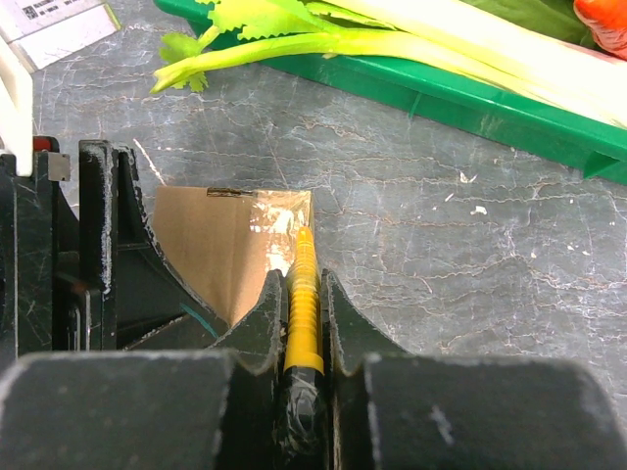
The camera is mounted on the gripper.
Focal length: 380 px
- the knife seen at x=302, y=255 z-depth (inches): 6.1
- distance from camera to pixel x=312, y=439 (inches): 3.0
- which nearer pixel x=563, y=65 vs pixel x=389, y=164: pixel x=563, y=65
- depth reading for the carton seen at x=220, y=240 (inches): 8.6
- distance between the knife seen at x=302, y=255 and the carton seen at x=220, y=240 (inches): 3.1
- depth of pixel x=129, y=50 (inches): 11.7
